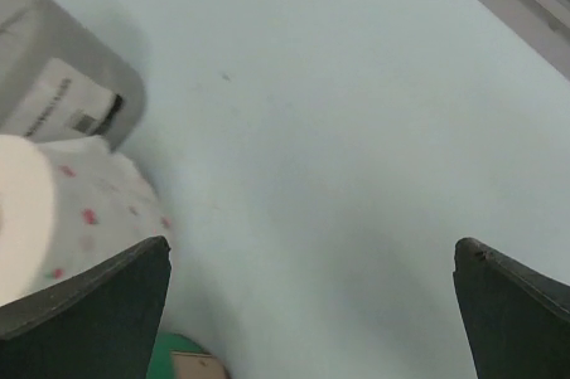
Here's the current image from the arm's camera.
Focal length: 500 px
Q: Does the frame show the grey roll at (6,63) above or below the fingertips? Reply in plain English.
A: The grey roll at (6,63) appears above the fingertips in the frame.
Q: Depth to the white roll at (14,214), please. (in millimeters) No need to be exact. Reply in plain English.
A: Roughly 247 mm.
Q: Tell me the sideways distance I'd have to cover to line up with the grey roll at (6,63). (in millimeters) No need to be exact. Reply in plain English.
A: 182 mm left, roughly.
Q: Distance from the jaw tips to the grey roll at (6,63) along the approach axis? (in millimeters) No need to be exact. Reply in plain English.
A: 163 mm.
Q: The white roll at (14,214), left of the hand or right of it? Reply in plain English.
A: Left.
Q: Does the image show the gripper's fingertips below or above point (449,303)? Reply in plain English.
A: The gripper's fingertips appear above point (449,303) in the image.
